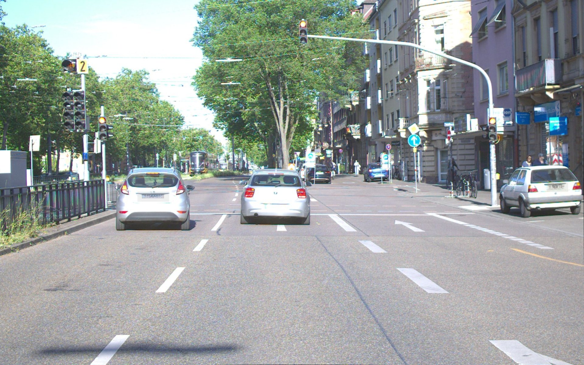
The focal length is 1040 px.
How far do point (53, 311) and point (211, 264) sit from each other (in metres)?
5.06

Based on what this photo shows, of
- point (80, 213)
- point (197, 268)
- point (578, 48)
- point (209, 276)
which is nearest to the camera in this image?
point (209, 276)

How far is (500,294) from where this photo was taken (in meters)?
12.4

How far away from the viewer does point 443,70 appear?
230ft

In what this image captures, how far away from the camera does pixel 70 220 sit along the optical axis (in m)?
24.2

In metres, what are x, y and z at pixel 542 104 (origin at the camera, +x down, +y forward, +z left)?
(-3.10, 43.77, -10.62)

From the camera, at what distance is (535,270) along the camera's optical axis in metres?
15.5

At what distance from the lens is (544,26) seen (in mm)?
43485

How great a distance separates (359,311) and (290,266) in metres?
4.61

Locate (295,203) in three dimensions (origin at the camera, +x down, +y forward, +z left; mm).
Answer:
(615, 25821, -145)

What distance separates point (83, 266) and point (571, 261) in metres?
7.80

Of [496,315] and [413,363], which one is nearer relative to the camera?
[413,363]

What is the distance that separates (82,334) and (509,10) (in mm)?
41720

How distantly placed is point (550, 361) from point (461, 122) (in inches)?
1955

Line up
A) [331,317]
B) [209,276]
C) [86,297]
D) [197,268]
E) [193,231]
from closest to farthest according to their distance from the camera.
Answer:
1. [331,317]
2. [86,297]
3. [209,276]
4. [197,268]
5. [193,231]

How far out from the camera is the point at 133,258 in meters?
16.6

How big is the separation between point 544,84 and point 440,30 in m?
30.7

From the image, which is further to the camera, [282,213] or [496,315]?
[282,213]

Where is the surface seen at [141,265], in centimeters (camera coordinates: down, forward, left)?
(128, 1552, 221)

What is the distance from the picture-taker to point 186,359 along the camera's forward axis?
27.1 ft

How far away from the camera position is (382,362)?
8194mm

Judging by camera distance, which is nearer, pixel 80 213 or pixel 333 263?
pixel 333 263

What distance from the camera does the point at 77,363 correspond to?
26.3 feet
